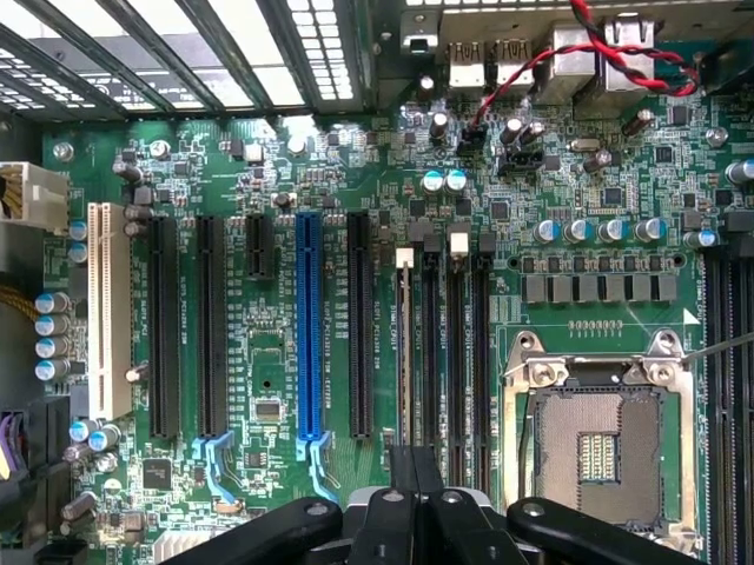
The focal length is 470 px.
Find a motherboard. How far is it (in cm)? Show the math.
Location: (308, 294)
Endpoints: (66, 333), (703, 325)
Apparent span = sqrt((703 - 66)^2 + (333 - 325)^2) = 637 px
True span: about 26.4 cm
Depth = focal length * true span / apparent span = 470 * 26.4 / 637 = 19.5 cm
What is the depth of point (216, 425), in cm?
18.5
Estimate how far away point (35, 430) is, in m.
0.177
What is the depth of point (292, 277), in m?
0.194
